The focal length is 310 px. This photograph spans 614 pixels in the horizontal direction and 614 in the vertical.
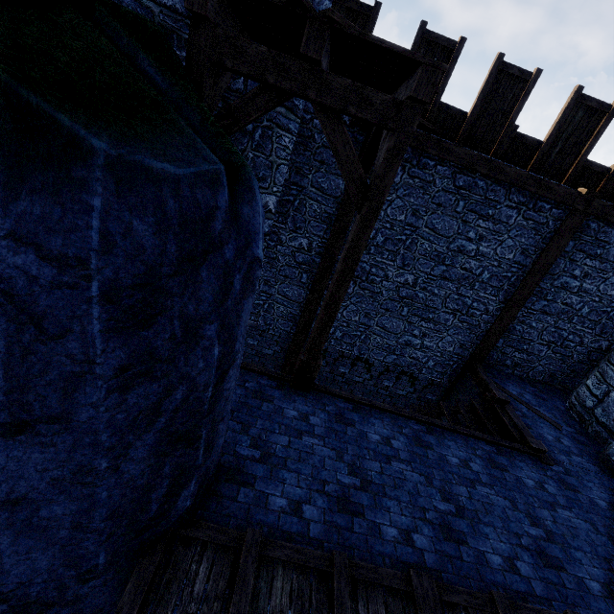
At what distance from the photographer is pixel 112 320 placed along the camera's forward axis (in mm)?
2396

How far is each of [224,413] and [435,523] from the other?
10.9 ft

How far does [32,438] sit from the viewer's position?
2305 mm

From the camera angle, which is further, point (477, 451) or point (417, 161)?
point (417, 161)

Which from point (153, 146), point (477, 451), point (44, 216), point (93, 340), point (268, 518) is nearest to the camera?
point (44, 216)

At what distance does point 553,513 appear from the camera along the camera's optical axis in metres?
5.07

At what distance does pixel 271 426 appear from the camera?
4.80m

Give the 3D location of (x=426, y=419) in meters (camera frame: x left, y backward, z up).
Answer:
(-2.34, -6.02, -2.21)

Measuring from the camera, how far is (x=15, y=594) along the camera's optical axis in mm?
2455

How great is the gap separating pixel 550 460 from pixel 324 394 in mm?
4783

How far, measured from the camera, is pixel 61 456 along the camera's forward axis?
2.40 m

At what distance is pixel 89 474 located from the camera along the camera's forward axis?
2.52m

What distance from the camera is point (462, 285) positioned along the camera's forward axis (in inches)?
325

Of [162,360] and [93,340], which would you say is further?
[162,360]

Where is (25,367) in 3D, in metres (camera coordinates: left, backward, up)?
(2.01, -2.20, -0.44)

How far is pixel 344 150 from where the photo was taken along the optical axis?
4008mm

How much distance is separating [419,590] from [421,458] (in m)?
2.03

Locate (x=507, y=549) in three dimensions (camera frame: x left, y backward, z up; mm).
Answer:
(-2788, -4258, -3360)

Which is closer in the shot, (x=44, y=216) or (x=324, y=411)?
(x=44, y=216)

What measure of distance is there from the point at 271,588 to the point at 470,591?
2.39 metres

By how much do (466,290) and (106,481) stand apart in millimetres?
8526

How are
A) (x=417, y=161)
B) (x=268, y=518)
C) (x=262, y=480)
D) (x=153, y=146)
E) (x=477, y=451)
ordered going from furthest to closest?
(x=417, y=161), (x=477, y=451), (x=262, y=480), (x=268, y=518), (x=153, y=146)

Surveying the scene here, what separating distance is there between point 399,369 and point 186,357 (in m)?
7.90
